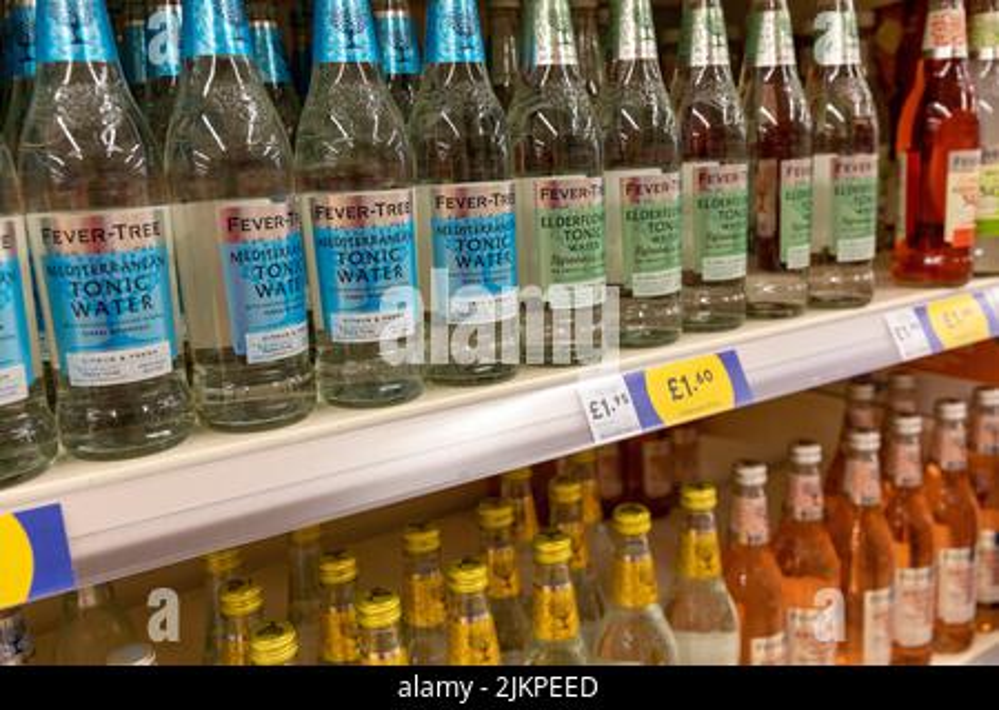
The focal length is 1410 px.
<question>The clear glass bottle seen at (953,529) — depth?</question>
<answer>123.5 cm</answer>
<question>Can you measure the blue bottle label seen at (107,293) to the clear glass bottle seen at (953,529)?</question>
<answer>79.7 cm</answer>
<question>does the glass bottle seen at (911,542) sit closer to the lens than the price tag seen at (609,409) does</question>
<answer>No</answer>
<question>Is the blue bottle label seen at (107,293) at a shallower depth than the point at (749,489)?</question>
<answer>Yes</answer>
